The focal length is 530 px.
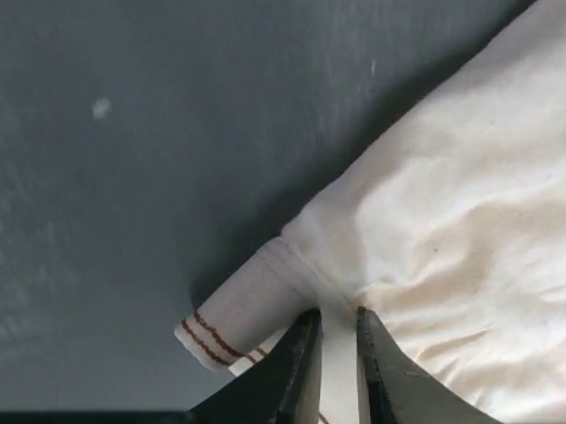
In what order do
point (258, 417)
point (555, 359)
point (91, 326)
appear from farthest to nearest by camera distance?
1. point (555, 359)
2. point (91, 326)
3. point (258, 417)

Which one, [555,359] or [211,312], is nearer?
[211,312]

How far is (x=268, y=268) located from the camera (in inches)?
5.39

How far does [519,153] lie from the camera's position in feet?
0.445

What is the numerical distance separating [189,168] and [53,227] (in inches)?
1.34

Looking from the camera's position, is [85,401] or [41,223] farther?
[85,401]

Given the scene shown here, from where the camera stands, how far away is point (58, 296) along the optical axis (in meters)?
0.134

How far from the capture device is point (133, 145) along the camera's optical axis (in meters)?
0.124

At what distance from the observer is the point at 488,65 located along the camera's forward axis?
0.426 ft

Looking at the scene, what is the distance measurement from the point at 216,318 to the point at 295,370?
47 millimetres

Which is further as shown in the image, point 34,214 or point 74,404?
point 74,404

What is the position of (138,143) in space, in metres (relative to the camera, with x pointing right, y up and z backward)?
(-0.032, 0.015, -0.124)

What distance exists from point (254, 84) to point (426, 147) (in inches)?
1.75

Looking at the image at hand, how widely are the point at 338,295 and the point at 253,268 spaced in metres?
0.024

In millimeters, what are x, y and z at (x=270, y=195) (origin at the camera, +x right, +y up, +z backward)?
(-3, 4, -136)

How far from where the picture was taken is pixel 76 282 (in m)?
0.133

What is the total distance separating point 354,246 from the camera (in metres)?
0.136

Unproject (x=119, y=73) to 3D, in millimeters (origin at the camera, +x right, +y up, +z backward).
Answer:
(-34, 29, -118)

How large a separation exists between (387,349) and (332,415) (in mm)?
62

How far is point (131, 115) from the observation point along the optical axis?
0.400 ft

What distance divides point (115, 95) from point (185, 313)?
0.058 metres

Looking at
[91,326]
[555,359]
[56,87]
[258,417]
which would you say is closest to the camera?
[258,417]

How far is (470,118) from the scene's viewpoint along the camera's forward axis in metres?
0.130
